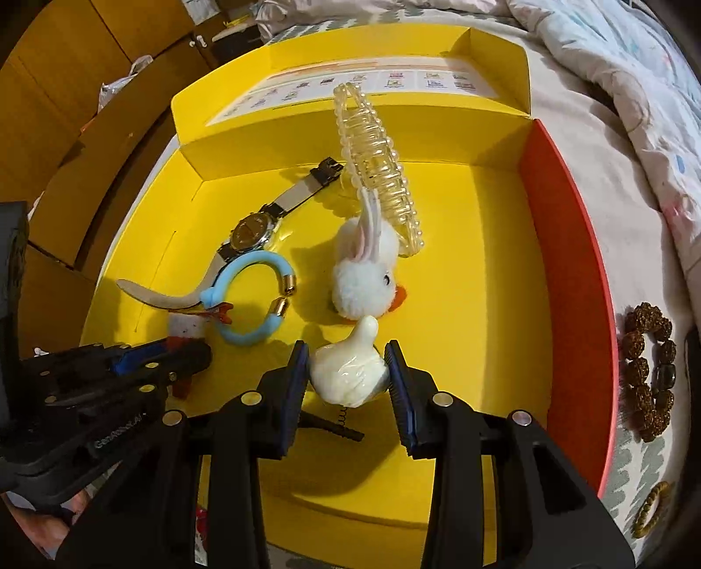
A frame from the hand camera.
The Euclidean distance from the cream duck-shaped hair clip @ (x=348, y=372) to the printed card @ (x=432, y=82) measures 23.6 cm.
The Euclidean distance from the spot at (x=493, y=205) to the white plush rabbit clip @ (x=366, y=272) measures 12.0 cm.
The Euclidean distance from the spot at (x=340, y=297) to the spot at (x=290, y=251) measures 8.1 cm.
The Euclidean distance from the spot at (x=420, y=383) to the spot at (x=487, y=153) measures 18.0 cm.
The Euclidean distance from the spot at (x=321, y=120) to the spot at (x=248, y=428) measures 20.4 cm.
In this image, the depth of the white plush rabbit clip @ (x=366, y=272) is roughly 11.0 cm.
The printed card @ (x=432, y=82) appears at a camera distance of 18.1 cm.
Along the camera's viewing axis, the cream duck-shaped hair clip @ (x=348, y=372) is 9.5 cm out.
